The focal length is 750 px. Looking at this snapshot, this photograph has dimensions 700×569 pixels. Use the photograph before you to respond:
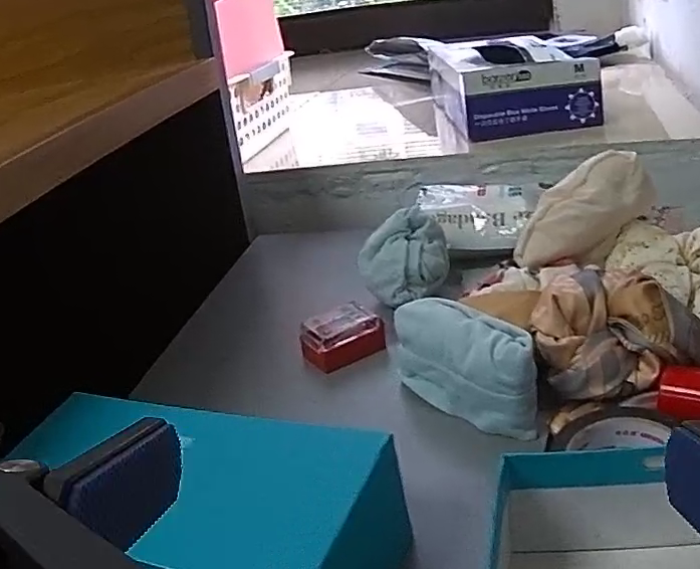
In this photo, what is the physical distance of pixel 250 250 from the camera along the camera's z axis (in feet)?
2.059

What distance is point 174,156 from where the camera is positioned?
618 millimetres

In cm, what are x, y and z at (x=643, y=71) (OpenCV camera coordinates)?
(35.9, -26.2, 85.4)

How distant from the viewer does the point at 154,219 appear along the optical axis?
2.109 ft

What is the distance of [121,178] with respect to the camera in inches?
24.83

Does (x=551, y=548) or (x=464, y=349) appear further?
(x=464, y=349)

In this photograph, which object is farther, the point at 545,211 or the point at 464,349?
the point at 545,211

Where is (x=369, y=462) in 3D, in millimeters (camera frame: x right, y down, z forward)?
(6, 65, 268)

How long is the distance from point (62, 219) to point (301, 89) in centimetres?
49.0

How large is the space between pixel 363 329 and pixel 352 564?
20.6 cm

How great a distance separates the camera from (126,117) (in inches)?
17.71

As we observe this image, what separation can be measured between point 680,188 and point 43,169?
484 millimetres

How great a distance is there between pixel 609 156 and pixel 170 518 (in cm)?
30.9

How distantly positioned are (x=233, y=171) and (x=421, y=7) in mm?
946

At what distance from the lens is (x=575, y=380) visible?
343 millimetres

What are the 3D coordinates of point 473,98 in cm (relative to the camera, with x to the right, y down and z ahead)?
(10.5, -16.0, 62.6)

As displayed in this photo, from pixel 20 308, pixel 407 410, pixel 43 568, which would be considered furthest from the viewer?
pixel 20 308

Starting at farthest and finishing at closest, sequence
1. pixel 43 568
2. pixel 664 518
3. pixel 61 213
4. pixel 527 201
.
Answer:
pixel 61 213
pixel 527 201
pixel 664 518
pixel 43 568

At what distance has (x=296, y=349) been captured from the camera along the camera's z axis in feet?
1.535

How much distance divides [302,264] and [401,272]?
0.135 metres

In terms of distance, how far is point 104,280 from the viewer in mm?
676

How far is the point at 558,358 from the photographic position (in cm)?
35.3

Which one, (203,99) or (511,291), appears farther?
(203,99)
